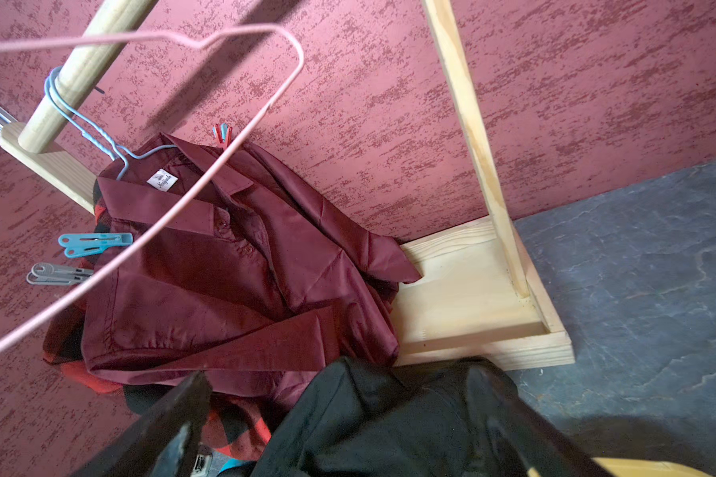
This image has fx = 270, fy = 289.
the teal clothespin @ (94,244) left or right of hand: left
the maroon satin shirt @ (222,264) approach depth from the jaw tips: 260 millimeters
sideways offset of the maroon satin shirt @ (222,264) from fingertips: 164 millimeters to the left
